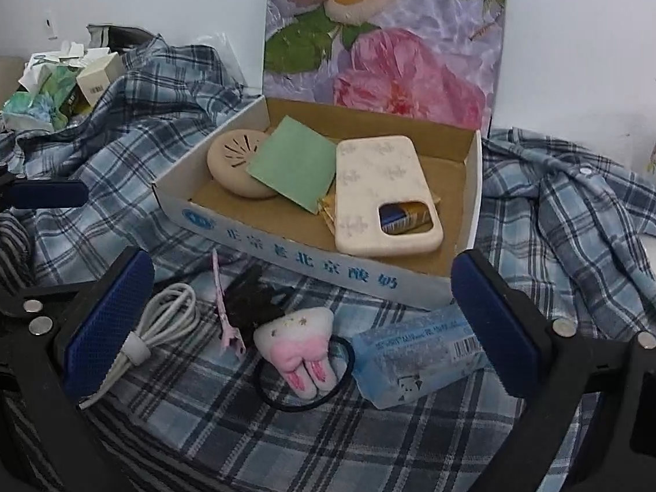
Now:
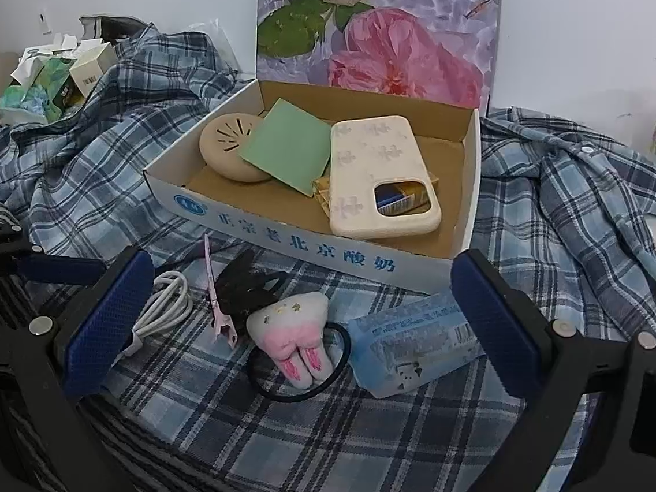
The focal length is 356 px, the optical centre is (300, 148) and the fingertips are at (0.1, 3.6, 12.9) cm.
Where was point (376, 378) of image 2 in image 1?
[378, 389]
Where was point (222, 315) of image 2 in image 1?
[231, 328]
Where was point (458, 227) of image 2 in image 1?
[459, 246]
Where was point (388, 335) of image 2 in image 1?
[391, 349]
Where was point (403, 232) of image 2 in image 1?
[406, 251]
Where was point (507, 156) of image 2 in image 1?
[507, 177]
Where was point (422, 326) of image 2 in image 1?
[423, 340]
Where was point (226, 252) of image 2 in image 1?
[233, 266]
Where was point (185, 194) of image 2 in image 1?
[193, 208]
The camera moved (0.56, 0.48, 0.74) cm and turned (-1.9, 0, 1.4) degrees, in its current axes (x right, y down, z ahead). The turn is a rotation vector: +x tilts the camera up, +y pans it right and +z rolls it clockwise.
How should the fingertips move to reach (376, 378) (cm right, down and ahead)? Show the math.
In image 1: (378, 389)
Lens distortion: too large to triangulate
Depth ~ 13.5 cm
Right of the camera ~ 3.5 cm
Down from the camera ~ 10.5 cm
Offset = (right, down, depth) - fingertips = (3.5, 10.5, 13.5) - (0.1, 3.6, 12.9) = (3.4, 6.9, 0.6) cm
Between the fingers? no
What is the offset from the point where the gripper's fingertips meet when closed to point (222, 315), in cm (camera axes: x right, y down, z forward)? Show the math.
In image 1: (231, 328)
Lens distortion: noticeable, but triangulation still works here
With the camera's turn undone = (231, 328) rotated by (1.9, 0, -1.4) degrees = (236, 315)
Parallax in x = 236 - 222 = 14 px
Pixels from centre = 236 - 300 = -64 px
Depth = (focal length * move right - pixels from centre * move ahead) / parallax = (356 * 0.56 - (-64) * 0.74) / 14 = (199.36 - (-47.36)) / 14 = 246.72 / 14 = 17.6 cm
Right of the camera ~ -4.3 cm
Down from the camera ~ 9.2 cm
Offset = (right, down, depth) - fingertips = (-4.3, 9.2, 17.6) - (0.1, 3.6, 12.9) = (-4.4, 5.6, 4.7) cm
Between the fingers? no
